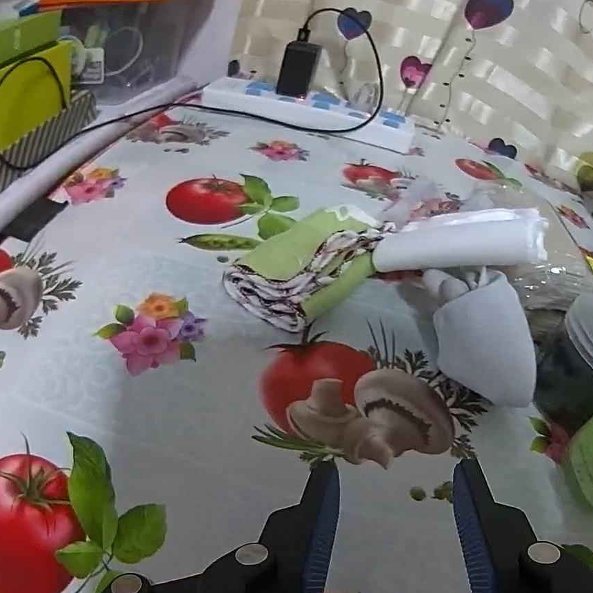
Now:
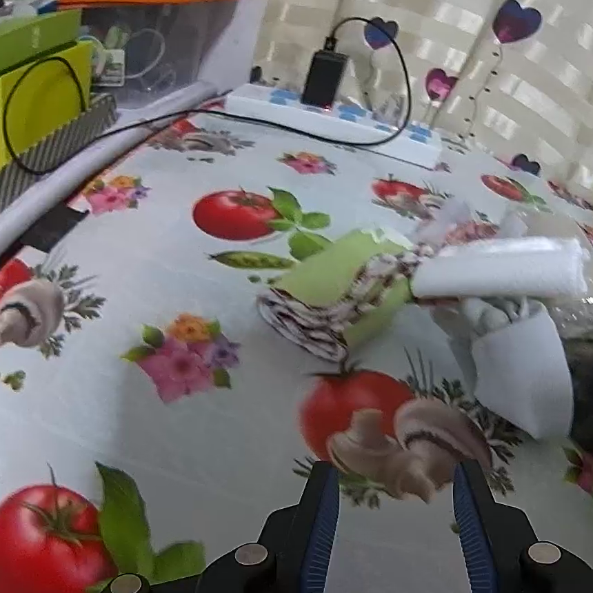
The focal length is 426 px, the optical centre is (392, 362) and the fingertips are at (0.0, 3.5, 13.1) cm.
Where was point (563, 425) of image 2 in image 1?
[526, 392]
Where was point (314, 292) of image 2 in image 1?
[274, 265]
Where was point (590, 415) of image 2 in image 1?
[556, 385]
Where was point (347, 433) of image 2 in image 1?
[306, 401]
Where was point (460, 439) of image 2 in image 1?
[422, 408]
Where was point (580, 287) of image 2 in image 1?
[538, 254]
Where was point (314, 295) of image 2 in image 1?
[274, 269]
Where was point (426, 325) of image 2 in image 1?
[390, 299]
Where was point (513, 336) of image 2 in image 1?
[471, 303]
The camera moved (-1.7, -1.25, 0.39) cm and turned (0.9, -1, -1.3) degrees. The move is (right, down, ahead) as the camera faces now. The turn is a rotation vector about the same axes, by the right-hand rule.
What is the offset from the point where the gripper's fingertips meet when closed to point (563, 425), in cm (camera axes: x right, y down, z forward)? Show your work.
In image 1: (526, 392)
Lens distortion: too large to triangulate
Estimated depth ≈ 21.5 cm
Right of the camera ≈ 9.2 cm
Down from the camera ≈ 3.4 cm
Offset = (right, down, depth) − fingertips = (9.2, 3.4, 21.5) − (0.0, 3.5, 13.1) = (9.2, -0.1, 8.4) cm
If I closed now, would that point be between the fingertips? no
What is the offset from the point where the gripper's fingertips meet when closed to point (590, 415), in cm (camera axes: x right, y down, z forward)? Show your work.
In image 1: (556, 385)
Lens distortion: too large to triangulate
Estimated depth ≈ 23.4 cm
Right of the camera ≈ 11.8 cm
Down from the camera ≈ 3.1 cm
Offset = (right, down, depth) − fingertips = (11.8, 3.1, 23.4) − (0.0, 3.5, 13.1) = (11.8, -0.4, 10.3) cm
If I closed now, would that point be between the fingertips? no
